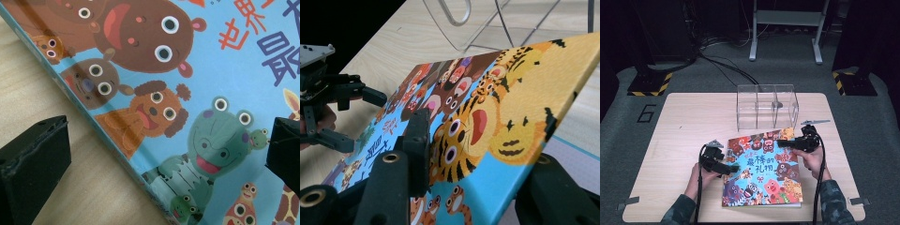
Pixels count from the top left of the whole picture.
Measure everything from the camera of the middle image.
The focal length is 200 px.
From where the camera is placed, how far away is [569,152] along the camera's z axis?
0.162m

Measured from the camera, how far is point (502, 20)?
214mm

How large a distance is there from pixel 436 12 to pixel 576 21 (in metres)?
0.156

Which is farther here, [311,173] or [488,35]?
[311,173]

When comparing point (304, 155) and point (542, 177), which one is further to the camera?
point (304, 155)

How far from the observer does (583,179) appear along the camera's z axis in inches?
5.86

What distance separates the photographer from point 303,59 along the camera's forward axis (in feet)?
0.763

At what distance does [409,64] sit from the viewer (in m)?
0.358

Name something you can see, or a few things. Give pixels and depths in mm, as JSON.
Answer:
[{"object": "raised cover", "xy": [481, 22], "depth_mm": 314}]

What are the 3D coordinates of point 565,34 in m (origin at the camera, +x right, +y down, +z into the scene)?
(0.123, -0.084, 0.225)

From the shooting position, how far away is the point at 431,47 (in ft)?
1.149

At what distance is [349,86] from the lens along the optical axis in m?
0.297

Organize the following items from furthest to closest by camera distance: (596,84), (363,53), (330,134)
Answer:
(363,53) → (330,134) → (596,84)

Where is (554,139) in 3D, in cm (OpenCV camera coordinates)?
(8.5, 2.2, 17.3)

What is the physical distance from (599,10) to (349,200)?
278mm

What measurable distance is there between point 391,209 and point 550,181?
0.046 metres

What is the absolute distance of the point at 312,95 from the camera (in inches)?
10.17

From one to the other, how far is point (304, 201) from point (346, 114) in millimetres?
361
